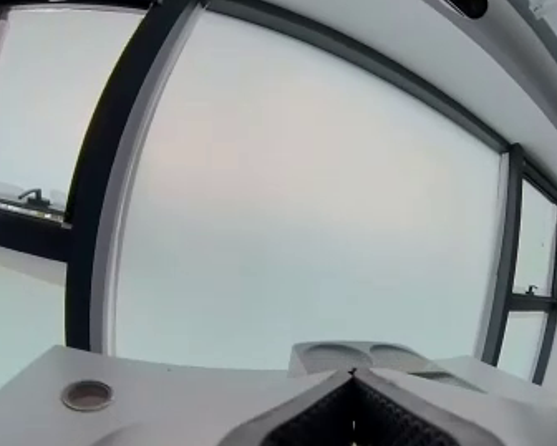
sensor-to-spot at pixel [342, 110] distance ... 840 mm
the spot at pixel [415, 218] minus the spot at pixel [121, 221] depth ... 191 mm
nearer item, the spot at pixel [408, 45] vs the spot at pixel [440, 339] ... the spot at pixel [408, 45]
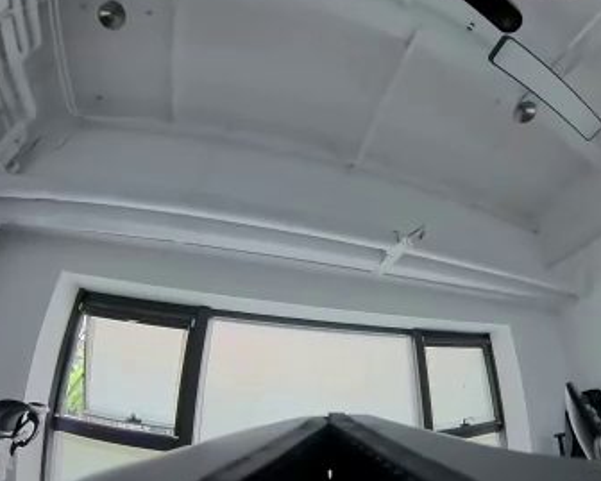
sensor-to-spot at pixel [524, 272] distance ... 1692 mm
the spot at pixel [99, 399] minus the spot at pixel [97, 449] depth ... 299 mm
nearer item, the spot at pixel [195, 236] vs the spot at pixel [235, 40] ... the spot at pixel [195, 236]
